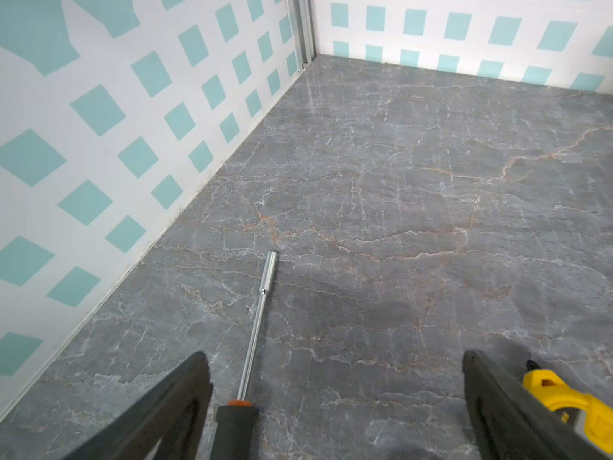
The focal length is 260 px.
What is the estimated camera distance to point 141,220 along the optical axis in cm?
30.5

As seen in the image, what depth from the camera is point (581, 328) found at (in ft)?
0.523

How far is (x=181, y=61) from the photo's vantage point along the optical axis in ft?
0.958

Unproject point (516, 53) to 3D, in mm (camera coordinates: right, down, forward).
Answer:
(288, -228, 317)

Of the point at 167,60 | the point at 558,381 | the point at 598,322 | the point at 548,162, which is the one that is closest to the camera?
the point at 558,381

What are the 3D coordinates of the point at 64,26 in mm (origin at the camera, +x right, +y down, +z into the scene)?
(-178, -142, 207)

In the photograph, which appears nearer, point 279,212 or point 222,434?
point 222,434

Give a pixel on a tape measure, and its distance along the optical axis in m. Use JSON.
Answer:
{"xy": [575, 406], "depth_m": 0.119}

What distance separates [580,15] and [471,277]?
0.342 metres

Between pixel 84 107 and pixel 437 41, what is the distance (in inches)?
16.90

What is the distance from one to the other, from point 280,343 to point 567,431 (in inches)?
6.39

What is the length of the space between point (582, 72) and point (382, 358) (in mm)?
434

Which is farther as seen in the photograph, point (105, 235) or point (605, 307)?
point (105, 235)

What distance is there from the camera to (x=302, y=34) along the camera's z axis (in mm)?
429

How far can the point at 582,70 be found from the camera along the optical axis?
0.964ft

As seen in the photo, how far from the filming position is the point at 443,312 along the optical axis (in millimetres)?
182

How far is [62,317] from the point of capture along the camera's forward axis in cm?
25.6

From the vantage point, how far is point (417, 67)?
35.9cm

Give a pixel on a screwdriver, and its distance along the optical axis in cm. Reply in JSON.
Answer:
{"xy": [258, 314], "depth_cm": 19.6}
